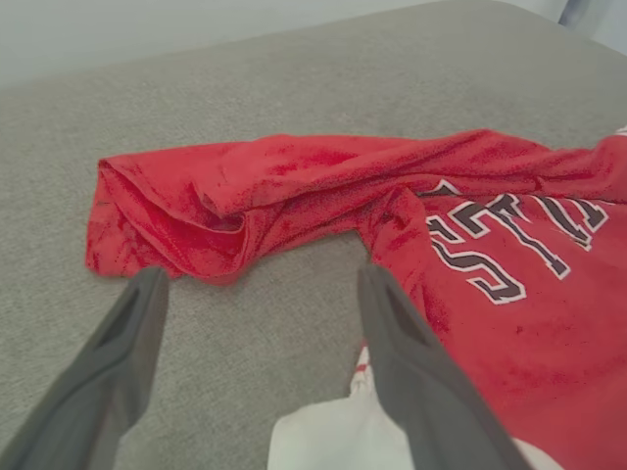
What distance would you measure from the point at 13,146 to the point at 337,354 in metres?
0.244

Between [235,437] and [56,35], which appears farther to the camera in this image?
[56,35]

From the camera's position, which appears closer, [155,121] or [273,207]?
[273,207]

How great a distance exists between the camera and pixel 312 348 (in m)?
0.218

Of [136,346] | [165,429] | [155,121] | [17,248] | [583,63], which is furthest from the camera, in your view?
[583,63]

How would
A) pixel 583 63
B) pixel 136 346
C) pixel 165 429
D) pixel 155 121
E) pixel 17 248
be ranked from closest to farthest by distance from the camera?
pixel 136 346 < pixel 165 429 < pixel 17 248 < pixel 155 121 < pixel 583 63

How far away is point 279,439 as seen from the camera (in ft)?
0.597

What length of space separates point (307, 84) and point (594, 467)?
0.309m

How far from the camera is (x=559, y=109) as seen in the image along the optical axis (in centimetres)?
40.5

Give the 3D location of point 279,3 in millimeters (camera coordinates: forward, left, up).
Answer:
(657, 46, 316)

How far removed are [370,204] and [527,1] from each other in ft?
3.119

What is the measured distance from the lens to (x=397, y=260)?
23.4 centimetres

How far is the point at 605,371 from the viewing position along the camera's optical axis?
0.225m

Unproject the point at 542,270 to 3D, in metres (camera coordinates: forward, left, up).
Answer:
(0.254, -0.117, -0.019)

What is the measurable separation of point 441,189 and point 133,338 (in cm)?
21.9

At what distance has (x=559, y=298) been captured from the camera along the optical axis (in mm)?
246

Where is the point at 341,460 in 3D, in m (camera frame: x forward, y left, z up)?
(0.175, -0.010, -0.083)

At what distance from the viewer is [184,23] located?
23.33 inches

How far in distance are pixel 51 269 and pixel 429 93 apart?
0.304m

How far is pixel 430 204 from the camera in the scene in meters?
0.274

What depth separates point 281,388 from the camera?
0.204 metres

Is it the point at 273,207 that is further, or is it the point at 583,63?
the point at 583,63
